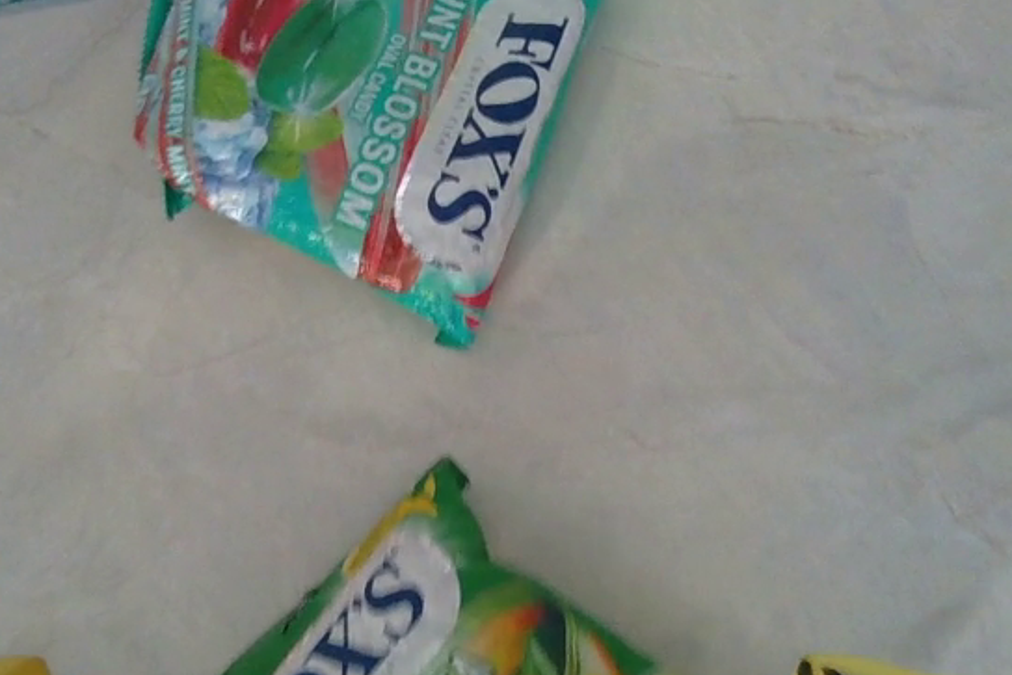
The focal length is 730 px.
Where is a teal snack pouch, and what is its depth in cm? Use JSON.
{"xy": [363, 114], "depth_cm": 21.8}
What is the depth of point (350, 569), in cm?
21.3
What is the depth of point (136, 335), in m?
0.264
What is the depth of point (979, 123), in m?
0.216
